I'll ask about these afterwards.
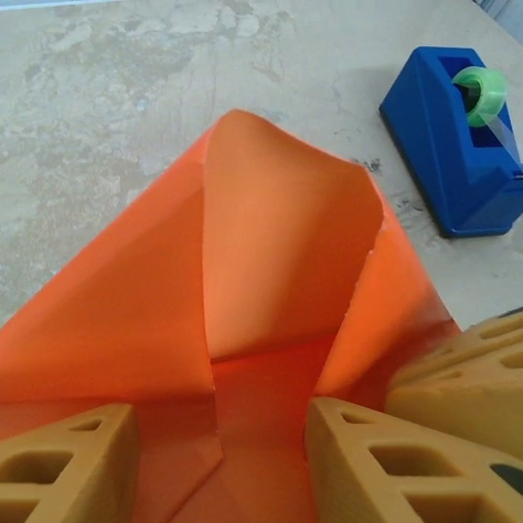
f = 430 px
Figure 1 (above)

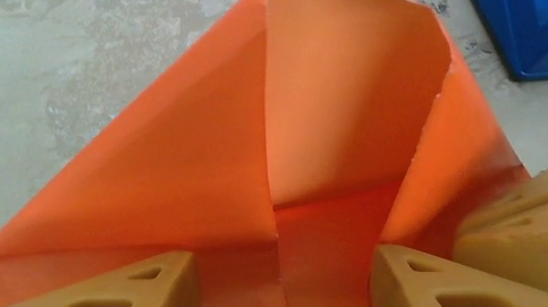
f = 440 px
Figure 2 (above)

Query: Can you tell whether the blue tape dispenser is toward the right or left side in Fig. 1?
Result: right
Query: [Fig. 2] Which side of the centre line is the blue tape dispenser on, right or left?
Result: right
